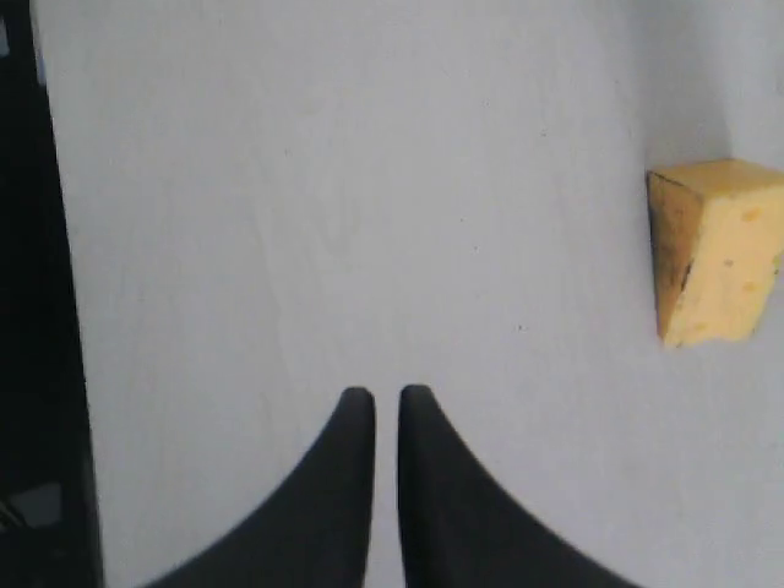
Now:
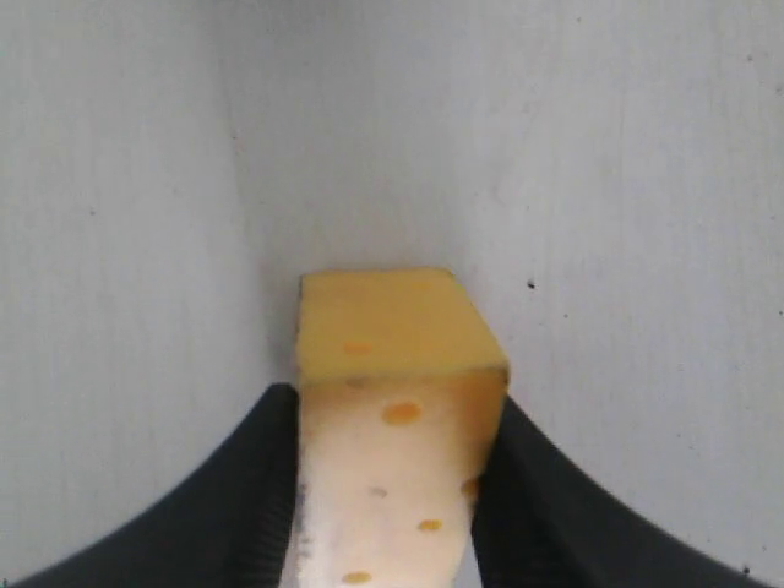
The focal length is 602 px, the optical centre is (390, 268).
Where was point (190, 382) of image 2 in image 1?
[610, 223]
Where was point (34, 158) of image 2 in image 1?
[519, 115]
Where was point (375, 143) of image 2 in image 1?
[701, 79]
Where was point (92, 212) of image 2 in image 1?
[549, 139]
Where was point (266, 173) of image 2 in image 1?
[639, 105]
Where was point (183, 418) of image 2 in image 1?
[608, 241]
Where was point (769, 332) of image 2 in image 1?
out of view
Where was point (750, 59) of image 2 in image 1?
out of view
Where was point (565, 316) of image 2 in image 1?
out of view
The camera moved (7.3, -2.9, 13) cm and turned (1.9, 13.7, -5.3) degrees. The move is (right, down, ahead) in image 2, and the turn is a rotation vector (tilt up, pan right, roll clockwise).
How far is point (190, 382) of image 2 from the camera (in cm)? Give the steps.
Match in image 1: (610, 223)
Lens distortion: small
With the camera's turn undone = (610, 223) rotated by (-1.9, -13.7, 5.3) degrees = (459, 258)
Parallax in x = 459 − 190 = 269 px
Pixels from centre = 459 − 390 = 69 px
Depth = (focal length × move right − pixels from centre × move ahead) / parallax = (602 × 7.3 − 69 × 13) / 269 = (4394.6 − 897) / 269 = 3497.6 / 269 = 13.0 cm
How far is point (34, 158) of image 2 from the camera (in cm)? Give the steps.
Match in image 1: (519, 115)
Lens distortion: small
With the camera's turn undone = (519, 115) rotated by (-1.9, -13.7, 5.3) degrees = (385, 145)
Parallax in x = 385 − 34 = 351 px
Pixels from centre = 385 − 390 = -5 px
Depth = (focal length × move right − pixels from centre × move ahead) / parallax = (602 × 7.3 − (-5) × 13) / 351 = (4394.6 − (-65)) / 351 = 4459.6 / 351 = 12.7 cm
